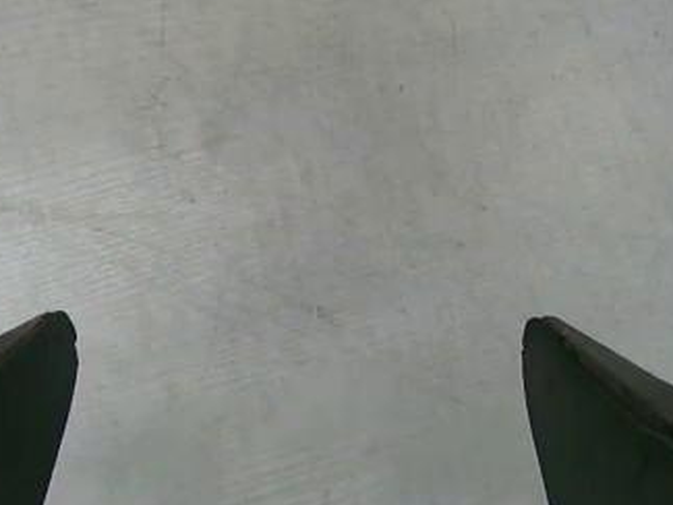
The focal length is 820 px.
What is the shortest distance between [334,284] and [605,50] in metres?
0.173

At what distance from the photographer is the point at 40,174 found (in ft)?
1.086

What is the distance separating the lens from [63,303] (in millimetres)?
329

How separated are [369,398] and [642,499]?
0.260 metres

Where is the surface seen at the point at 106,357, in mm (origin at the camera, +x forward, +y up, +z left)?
(331, -42, 93)

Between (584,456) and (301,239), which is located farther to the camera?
(301,239)

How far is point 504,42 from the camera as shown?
37.6 cm

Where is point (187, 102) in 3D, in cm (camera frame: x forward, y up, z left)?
(34.5, 6.4, 6.3)

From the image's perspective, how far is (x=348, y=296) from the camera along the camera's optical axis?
0.352 meters

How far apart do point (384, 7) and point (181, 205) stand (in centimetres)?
12.8

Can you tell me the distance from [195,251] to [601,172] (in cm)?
19.0

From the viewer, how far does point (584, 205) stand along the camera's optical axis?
377 millimetres

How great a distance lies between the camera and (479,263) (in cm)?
36.5

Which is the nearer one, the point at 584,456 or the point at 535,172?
the point at 584,456

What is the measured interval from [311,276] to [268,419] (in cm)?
6.3

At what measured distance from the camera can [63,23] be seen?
13.29 inches

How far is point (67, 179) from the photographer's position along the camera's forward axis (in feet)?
1.094

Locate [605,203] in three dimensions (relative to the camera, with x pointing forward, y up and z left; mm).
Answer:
(379, 23, -125)

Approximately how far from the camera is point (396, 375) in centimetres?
35.4

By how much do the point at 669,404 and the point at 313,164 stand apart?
0.872ft
